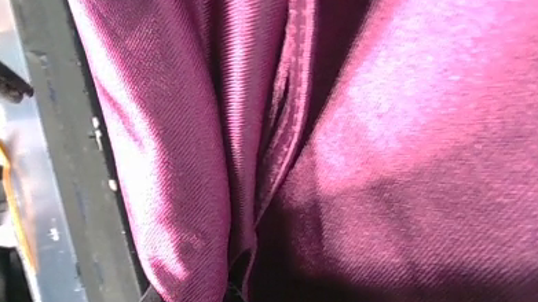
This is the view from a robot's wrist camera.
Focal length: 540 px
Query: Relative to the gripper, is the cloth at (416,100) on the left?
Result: nope
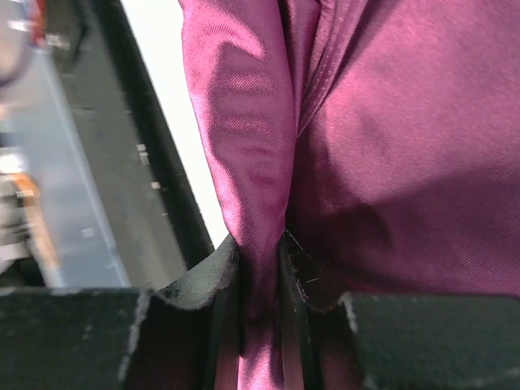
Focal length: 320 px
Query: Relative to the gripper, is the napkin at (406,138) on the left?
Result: nope
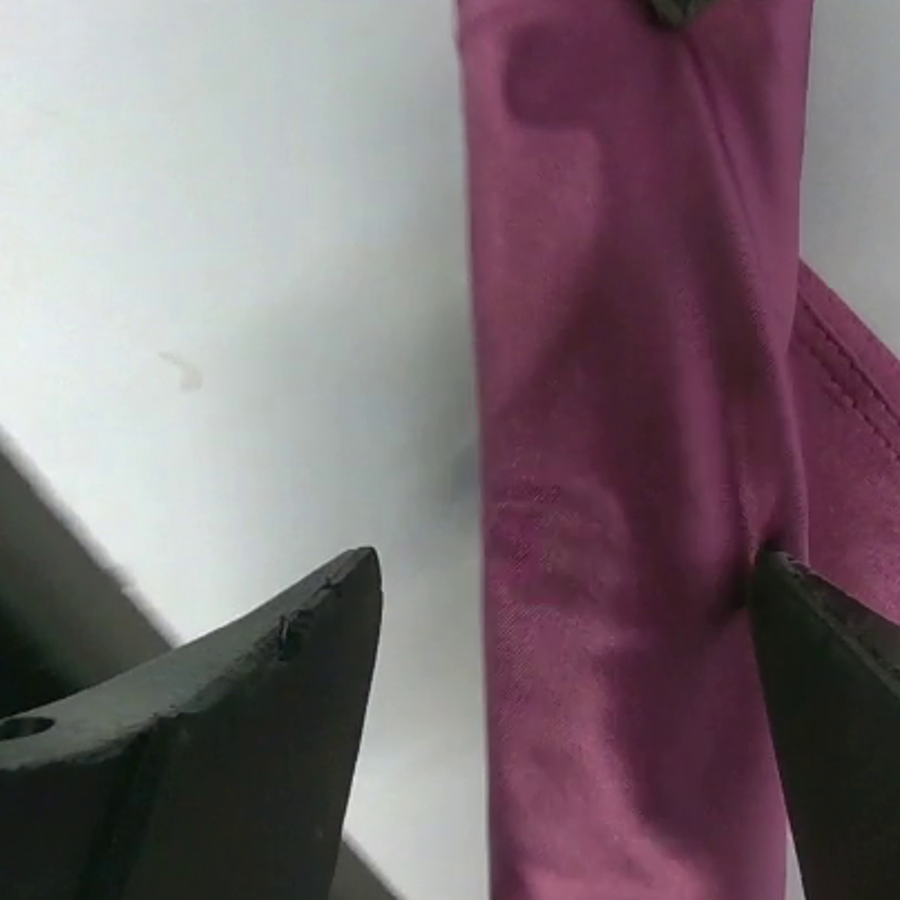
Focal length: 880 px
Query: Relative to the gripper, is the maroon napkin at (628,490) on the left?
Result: nope
